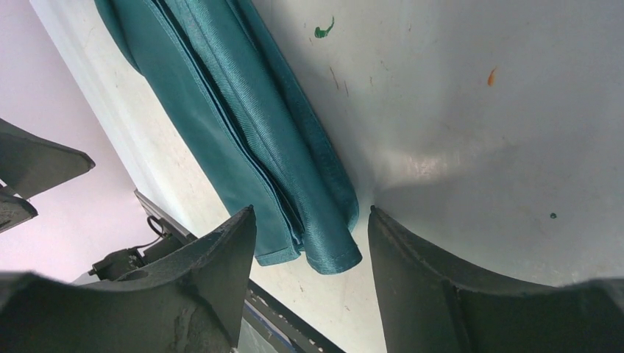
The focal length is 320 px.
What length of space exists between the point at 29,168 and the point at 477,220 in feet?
0.984

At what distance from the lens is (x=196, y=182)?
35.0 centimetres

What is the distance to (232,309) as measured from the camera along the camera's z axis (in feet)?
0.354

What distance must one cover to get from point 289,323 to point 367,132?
29.1cm

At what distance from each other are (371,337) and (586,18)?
0.213 metres

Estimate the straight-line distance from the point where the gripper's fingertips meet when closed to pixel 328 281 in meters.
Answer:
0.096

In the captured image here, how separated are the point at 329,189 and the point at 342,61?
52 mm

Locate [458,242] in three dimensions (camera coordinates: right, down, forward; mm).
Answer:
(56, 25, 122)

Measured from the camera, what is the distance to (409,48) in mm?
99

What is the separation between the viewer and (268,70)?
140 mm

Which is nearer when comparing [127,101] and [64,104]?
[127,101]

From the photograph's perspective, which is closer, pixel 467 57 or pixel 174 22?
pixel 467 57

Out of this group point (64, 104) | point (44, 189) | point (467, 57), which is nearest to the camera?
point (467, 57)

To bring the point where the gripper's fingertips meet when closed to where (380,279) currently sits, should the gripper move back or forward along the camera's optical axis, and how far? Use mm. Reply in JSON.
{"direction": "back", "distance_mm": 24}

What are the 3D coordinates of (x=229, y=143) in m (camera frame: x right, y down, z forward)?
(-0.060, -0.024, 0.223)

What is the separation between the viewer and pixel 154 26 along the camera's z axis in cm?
21.1

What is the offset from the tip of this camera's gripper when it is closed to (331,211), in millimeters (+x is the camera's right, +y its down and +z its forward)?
(9, -2, -16)

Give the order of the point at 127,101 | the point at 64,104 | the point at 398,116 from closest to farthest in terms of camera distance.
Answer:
1. the point at 398,116
2. the point at 127,101
3. the point at 64,104

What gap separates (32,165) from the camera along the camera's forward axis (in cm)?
23.5

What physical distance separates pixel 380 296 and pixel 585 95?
93mm

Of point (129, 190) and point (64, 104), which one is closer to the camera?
point (64, 104)

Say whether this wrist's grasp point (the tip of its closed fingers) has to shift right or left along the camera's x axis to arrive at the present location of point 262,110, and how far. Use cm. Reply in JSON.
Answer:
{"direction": "left", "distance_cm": 2.0}

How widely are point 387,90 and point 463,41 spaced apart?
0.101 ft

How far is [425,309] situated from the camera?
0.250ft

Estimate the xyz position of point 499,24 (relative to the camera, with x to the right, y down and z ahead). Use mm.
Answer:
(46, -38, 79)

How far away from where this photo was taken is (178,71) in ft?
0.728

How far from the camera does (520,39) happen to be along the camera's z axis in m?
0.077
